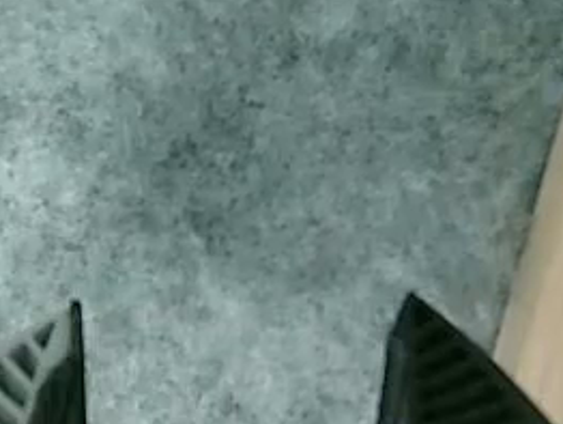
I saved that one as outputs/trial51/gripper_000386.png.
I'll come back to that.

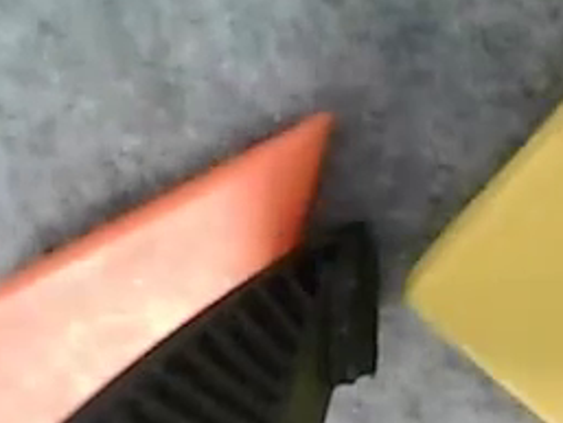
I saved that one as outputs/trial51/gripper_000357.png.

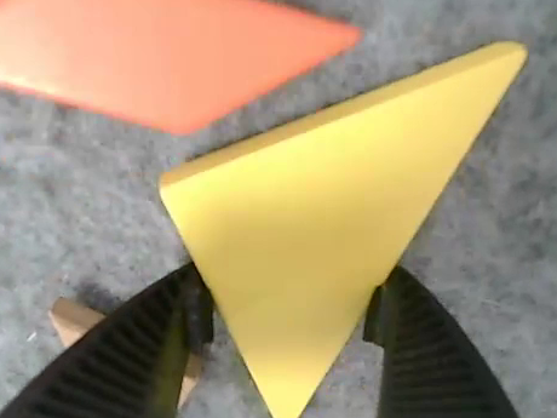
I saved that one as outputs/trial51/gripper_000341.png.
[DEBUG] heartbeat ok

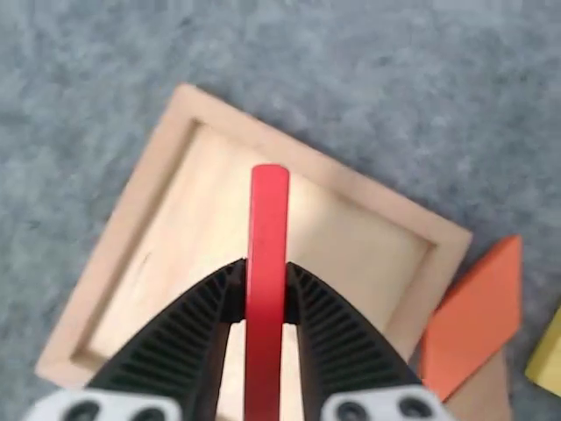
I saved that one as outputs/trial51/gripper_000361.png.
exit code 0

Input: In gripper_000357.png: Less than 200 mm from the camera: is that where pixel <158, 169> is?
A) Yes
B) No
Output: A
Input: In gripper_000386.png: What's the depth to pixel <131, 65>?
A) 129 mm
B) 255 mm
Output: A
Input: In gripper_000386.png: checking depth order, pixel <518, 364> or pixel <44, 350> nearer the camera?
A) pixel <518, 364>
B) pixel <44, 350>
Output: B
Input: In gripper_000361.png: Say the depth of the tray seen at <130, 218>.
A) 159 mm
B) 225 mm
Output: A
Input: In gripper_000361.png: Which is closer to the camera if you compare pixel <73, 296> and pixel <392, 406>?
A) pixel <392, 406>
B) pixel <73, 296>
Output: A
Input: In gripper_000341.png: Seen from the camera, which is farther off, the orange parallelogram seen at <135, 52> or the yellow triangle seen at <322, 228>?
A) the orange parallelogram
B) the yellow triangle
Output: B
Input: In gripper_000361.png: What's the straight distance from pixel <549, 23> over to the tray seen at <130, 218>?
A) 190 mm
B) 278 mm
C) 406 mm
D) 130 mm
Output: A
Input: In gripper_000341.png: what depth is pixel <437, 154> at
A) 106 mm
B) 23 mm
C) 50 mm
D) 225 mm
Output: A
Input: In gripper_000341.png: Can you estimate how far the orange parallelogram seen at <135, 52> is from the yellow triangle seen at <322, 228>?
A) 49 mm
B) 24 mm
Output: A
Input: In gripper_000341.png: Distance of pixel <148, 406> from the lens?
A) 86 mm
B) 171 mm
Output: A
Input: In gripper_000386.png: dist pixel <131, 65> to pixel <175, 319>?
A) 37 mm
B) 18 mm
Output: A
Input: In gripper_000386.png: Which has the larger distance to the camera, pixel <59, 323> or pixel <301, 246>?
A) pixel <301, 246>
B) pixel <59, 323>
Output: A
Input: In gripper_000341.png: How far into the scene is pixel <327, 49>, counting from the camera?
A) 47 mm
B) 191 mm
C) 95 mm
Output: C
